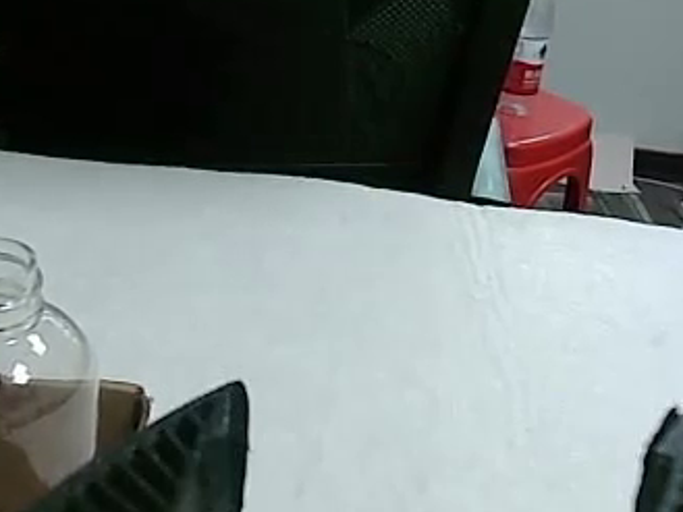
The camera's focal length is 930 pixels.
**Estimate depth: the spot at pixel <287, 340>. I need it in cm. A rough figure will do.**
about 36 cm

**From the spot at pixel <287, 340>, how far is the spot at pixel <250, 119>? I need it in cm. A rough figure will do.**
about 29 cm

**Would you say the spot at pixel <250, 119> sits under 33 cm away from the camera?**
nope

